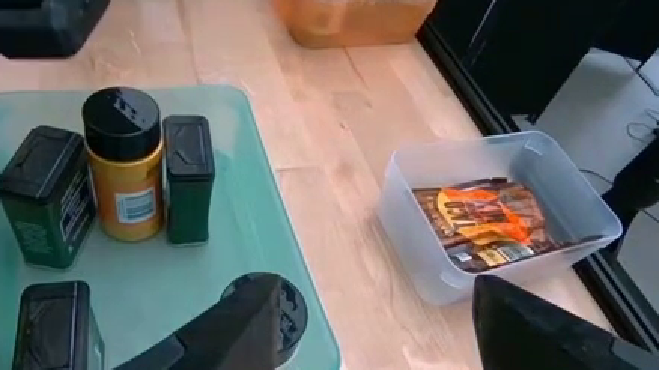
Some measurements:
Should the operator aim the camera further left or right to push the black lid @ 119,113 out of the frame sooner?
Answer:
right
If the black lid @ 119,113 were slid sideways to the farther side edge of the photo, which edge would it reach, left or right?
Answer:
right
